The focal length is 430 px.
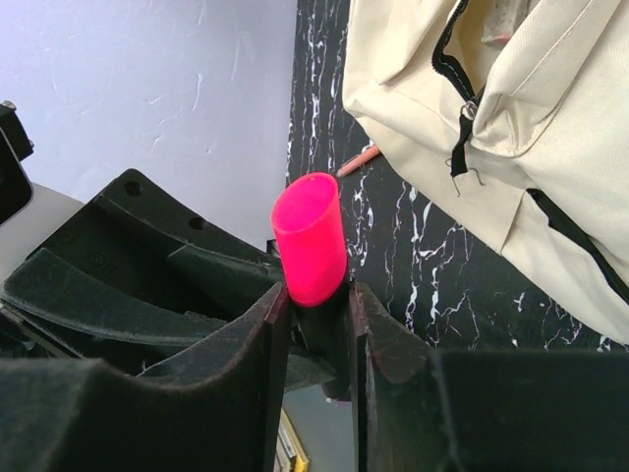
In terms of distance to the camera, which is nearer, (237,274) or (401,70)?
(237,274)

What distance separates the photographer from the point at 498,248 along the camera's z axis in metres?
0.30

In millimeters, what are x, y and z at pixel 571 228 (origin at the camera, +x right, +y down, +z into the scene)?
(145, -4, 231)

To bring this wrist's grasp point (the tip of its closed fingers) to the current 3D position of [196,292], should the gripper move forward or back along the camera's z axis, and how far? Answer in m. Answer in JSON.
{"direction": "forward", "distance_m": 0.058}

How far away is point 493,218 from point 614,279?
0.10 metres

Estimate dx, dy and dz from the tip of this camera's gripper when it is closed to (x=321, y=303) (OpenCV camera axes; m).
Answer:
(0.001, 0.002, -0.016)

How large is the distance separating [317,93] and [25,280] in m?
0.53

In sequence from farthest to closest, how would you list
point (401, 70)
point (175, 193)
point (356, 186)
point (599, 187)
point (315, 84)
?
point (175, 193)
point (315, 84)
point (356, 186)
point (401, 70)
point (599, 187)

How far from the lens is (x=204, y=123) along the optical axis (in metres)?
0.72

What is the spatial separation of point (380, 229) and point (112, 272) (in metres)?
0.35

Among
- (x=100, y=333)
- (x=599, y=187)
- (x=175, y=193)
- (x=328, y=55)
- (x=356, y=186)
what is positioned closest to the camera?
(x=100, y=333)

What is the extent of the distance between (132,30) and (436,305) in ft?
1.90

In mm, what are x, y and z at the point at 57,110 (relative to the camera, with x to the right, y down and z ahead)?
(-369, -180, 634)

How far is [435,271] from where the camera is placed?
415 millimetres

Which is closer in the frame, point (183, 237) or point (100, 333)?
point (100, 333)

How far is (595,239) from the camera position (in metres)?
0.22

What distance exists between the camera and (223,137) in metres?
0.74

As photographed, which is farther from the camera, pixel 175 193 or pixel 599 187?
pixel 175 193

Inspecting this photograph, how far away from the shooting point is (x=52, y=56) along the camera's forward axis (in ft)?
2.01

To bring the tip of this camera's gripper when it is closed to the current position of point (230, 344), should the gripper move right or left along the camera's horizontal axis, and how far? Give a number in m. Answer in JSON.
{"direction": "left", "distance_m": 0.019}

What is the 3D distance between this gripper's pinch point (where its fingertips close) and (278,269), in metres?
0.03

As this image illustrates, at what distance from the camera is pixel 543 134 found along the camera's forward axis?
0.23 metres

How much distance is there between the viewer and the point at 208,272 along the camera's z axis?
7.54 inches

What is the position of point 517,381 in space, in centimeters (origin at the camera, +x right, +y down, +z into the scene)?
(1.6, 1.1, 3.1)

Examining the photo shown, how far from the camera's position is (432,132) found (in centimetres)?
31.2

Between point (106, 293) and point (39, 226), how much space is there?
2.01 inches

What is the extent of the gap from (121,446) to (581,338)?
0.32 meters
